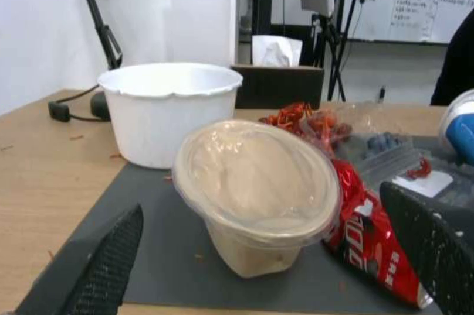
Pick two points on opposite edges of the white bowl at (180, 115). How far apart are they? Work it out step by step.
Real span: about 17.8 cm
Edges: (110, 115), (232, 115)
Apparent span = 232 - 110 = 122 px
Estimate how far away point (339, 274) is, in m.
0.256
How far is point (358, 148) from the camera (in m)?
0.467
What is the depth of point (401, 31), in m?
2.443
